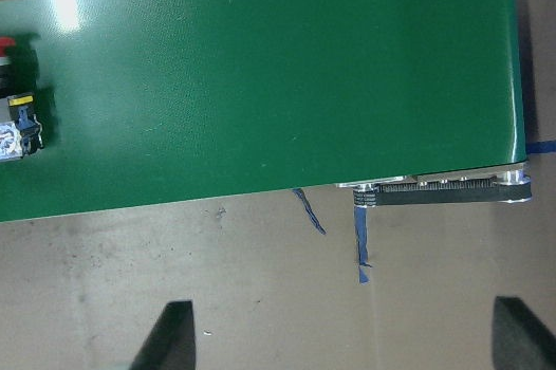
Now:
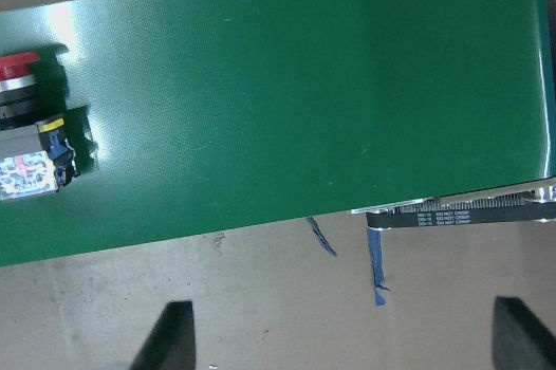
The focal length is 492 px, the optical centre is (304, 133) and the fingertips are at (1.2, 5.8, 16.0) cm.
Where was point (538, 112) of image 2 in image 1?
[507, 106]
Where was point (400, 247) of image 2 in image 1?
[383, 228]
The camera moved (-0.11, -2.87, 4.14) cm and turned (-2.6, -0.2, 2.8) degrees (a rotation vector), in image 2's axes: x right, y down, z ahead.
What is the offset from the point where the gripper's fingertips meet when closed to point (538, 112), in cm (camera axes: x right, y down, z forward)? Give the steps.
Match in image 1: (507, 106)
Lens distortion: small
With the camera's turn undone = (507, 106) rotated by (2.6, 0.2, -2.8) degrees = (508, 73)
Disparity in y = 73 - 112 = -39 px
Pixels from centre = 73 - 133 = -60 px
Depth = (focal length * move down - pixels from centre * move ahead) / disparity = (492 * (-2.87) - (-60) * 4.14) / (-39) = (-1412.04 - (-248.4)) / (-39) = -1163.64 / (-39) = 29.8 cm
Right of the camera = (x - centre x) * depth / focal length = (538 - 304) * 29.8 / 492 = 14.2 cm
Down from the camera = (y - centre y) * depth / focal length = (112 - 133) * 29.8 / 492 = -1.3 cm
From the fingertips = (right, down, depth) - fingertips = (14.2, -1.3, 29.8) - (1.2, 5.8, 16.0) = (13.0, -7.1, 13.8) cm
If I closed now, would that point be between the fingertips? no
